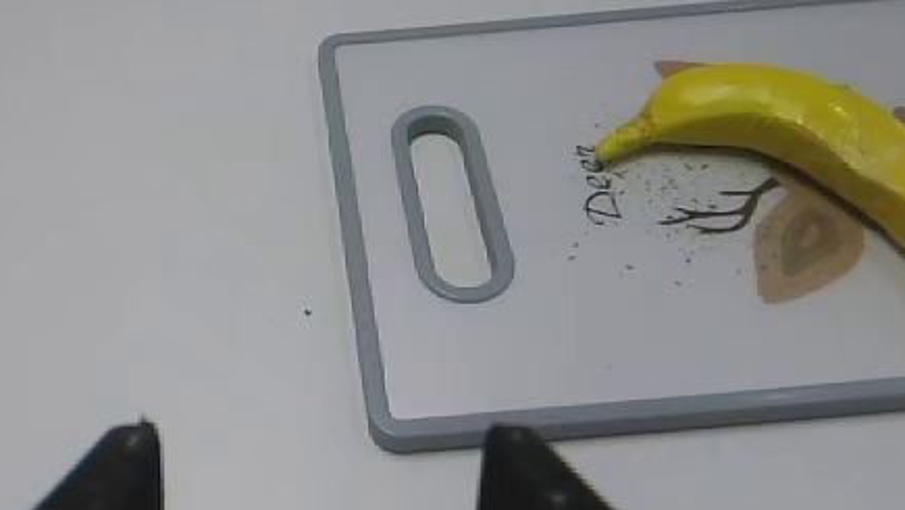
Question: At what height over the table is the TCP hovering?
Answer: I'd estimate 0.225 m.

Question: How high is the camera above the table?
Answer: It's 0.339 m up.

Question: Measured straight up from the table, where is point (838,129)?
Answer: It's 0.035 m up.

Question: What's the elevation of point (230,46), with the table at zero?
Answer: It's 0.000 m up.

